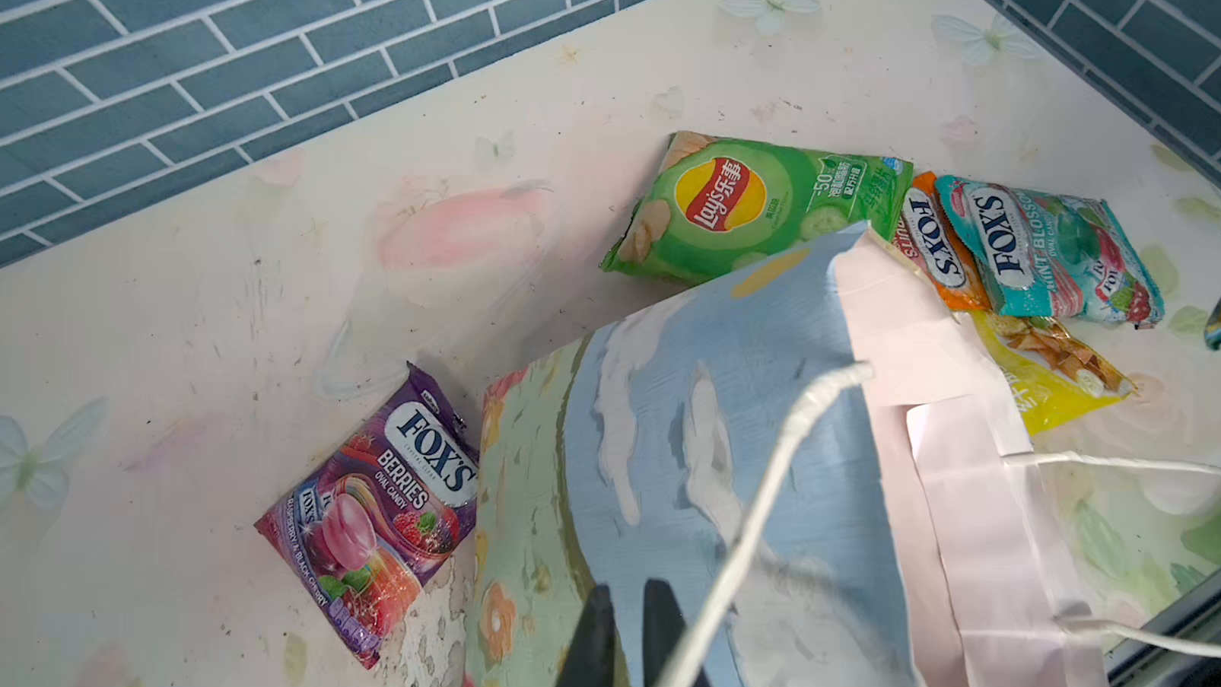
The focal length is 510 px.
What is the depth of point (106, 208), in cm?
54.4
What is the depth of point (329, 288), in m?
0.481
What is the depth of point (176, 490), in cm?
41.3
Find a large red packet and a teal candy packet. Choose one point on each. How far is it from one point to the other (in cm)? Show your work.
Large red packet: at (379, 515), depth ≈ 36.6 cm
Teal candy packet: at (1053, 252), depth ≈ 40.1 cm
Difference across the image ≈ 54.3 cm
Depth difference = 40.1 - 36.6 = 3.5 cm
Distance = sqrt(difference across the image^2 + depth difference^2) = sqrt(54.3^2 + 3.5^2) = 54.4 cm
